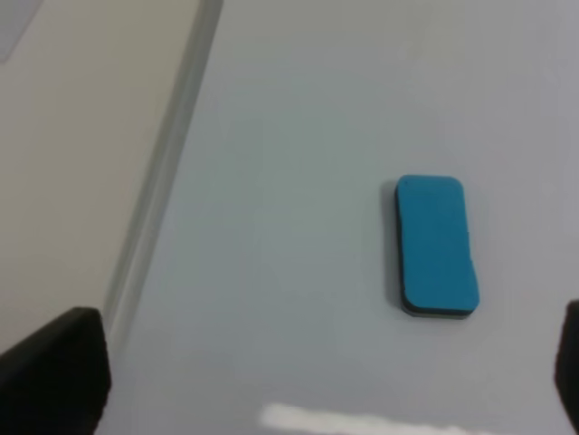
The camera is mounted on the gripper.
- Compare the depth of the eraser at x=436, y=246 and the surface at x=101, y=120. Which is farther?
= surface at x=101, y=120
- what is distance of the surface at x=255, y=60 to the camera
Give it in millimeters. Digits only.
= 484
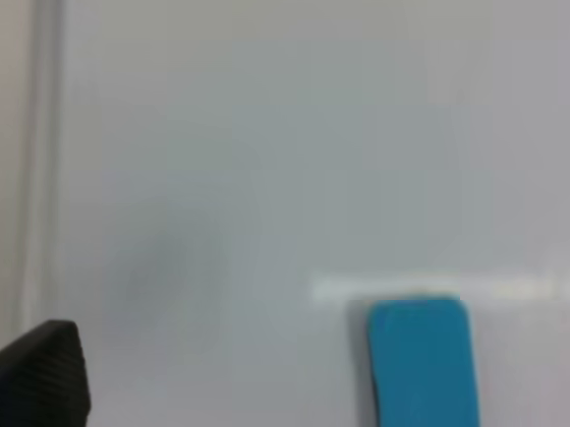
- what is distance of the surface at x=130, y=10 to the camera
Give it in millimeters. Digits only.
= 342
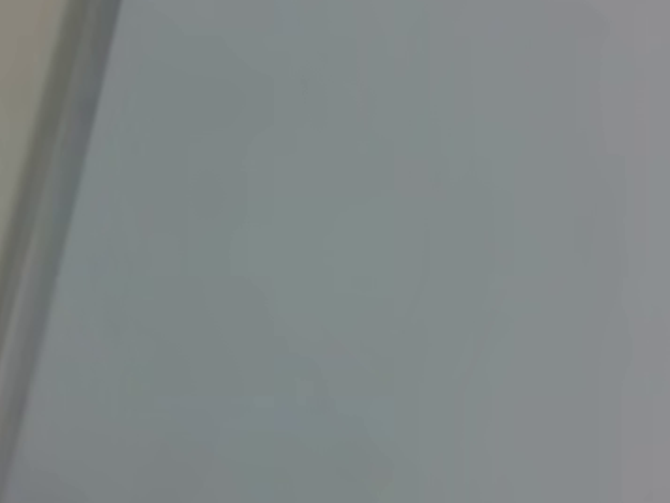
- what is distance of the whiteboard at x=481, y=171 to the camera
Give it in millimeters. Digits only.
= 442
